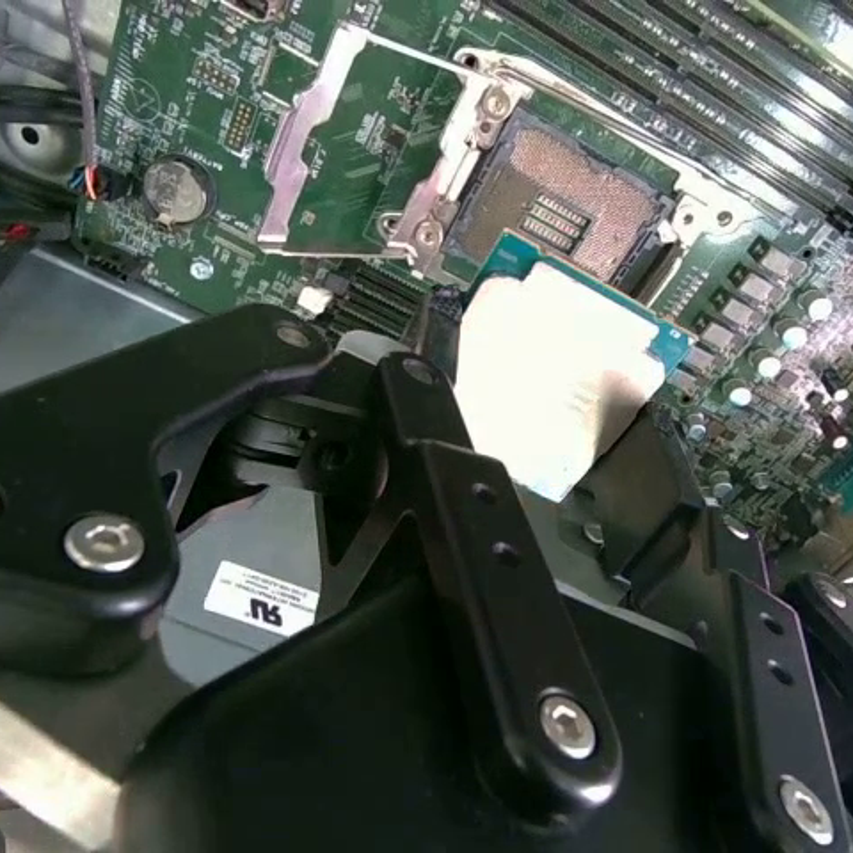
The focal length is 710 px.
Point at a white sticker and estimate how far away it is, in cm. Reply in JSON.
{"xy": [260, 599], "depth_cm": 18.1}
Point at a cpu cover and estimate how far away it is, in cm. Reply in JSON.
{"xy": [338, 144], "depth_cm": 22.1}
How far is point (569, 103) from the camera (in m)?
0.209
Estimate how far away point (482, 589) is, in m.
0.074
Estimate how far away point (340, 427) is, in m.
0.107
